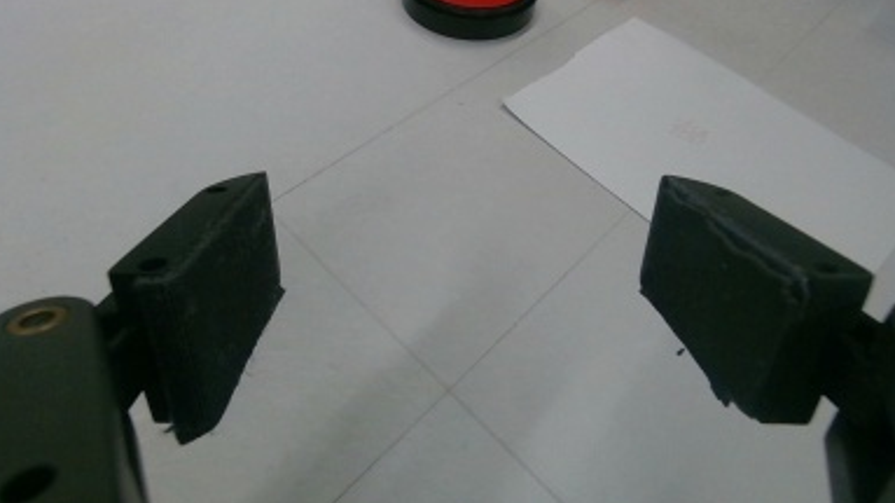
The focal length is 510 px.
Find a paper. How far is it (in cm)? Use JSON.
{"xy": [643, 111], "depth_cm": 22.4}
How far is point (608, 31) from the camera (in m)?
0.257
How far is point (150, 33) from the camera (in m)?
0.232
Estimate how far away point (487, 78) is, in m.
0.230
